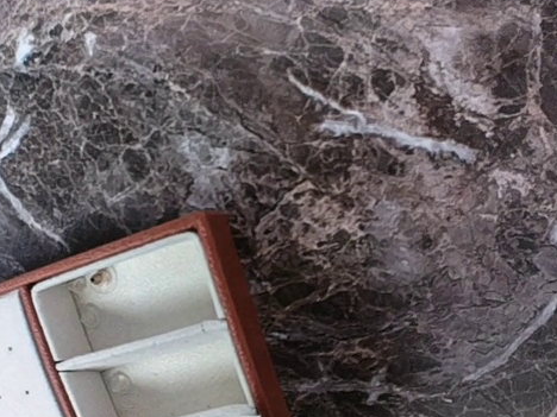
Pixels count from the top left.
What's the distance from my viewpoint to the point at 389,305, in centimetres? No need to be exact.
11 centimetres
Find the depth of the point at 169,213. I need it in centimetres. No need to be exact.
12 centimetres
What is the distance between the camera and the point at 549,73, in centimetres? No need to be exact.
11 centimetres
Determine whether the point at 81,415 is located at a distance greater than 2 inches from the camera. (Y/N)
Y
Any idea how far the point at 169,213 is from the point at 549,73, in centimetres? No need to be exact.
13 centimetres
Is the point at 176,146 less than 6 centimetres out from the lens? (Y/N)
N
